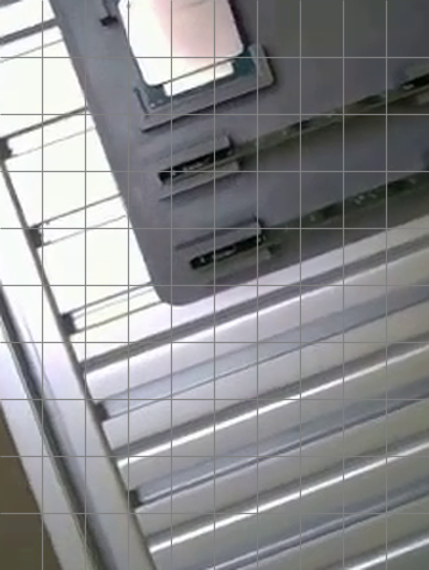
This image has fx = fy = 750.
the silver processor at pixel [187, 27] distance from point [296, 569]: 23.4 centimeters
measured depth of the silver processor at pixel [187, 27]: 28.8 centimeters
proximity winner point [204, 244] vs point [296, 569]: point [204, 244]
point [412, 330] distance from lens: 32.4 centimeters
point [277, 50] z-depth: 30.1 centimeters
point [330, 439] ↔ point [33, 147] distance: 17.8 centimeters
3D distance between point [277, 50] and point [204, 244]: 8.7 centimeters
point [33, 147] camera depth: 31.9 centimeters
